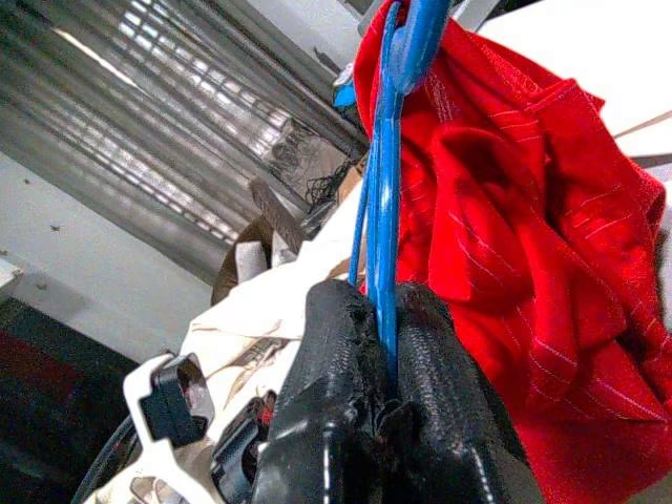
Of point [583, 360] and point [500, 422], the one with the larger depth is point [583, 360].
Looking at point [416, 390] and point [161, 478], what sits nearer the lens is point [416, 390].
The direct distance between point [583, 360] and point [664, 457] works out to 5cm.
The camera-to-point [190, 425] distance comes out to 23cm.
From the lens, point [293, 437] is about 6cm away.
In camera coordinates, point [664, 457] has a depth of 18cm.
